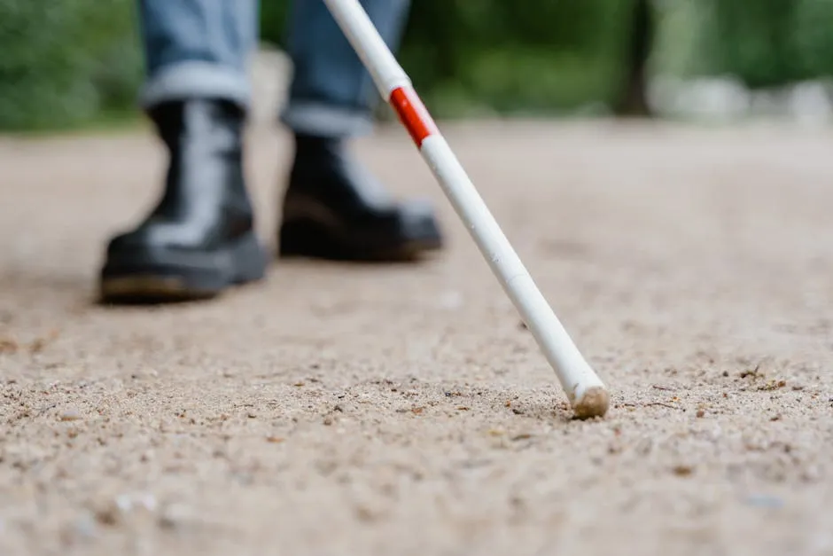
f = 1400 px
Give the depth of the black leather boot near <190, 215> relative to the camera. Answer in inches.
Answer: About 51.5 inches from the camera.
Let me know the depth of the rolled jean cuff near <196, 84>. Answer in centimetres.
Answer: Looks like 133.1 centimetres.
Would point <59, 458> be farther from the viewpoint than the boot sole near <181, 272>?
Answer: no
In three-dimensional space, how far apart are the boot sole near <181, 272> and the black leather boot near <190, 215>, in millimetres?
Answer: Around 66 millimetres.
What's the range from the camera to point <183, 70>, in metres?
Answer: I'd estimate 1.328 metres.
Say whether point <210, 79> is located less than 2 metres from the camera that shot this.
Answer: yes
